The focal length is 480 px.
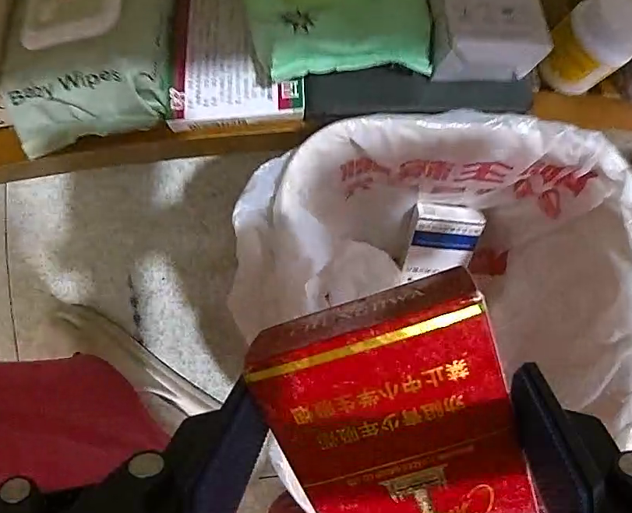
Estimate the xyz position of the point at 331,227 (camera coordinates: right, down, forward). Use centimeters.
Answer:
(1.2, -2.2, 35.9)

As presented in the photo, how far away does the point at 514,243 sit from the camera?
389 mm

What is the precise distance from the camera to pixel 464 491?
103 mm

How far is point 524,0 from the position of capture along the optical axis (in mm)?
235

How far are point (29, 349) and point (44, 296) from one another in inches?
2.42

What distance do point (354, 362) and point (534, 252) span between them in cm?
31.2

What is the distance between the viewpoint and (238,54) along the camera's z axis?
0.276 m

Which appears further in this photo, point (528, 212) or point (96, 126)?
point (528, 212)

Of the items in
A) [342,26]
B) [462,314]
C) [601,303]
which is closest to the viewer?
[462,314]

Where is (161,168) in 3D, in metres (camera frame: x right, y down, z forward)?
(-0.160, -0.088, 0.467)

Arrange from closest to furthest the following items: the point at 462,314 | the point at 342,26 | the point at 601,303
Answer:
1. the point at 462,314
2. the point at 342,26
3. the point at 601,303

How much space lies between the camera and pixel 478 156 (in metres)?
0.274

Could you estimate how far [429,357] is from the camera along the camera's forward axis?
0.314 ft

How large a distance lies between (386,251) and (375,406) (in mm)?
334

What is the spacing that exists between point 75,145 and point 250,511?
39.7 cm

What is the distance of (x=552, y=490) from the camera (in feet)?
0.256

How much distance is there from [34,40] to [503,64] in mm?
277

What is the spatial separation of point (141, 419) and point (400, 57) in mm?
296

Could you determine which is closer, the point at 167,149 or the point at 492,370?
the point at 492,370

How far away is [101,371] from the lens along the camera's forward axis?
1.074ft

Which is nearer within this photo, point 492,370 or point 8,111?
point 492,370

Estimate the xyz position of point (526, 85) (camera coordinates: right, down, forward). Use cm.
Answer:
(13.7, -11.5, 28.2)

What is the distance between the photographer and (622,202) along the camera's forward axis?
24.7 cm
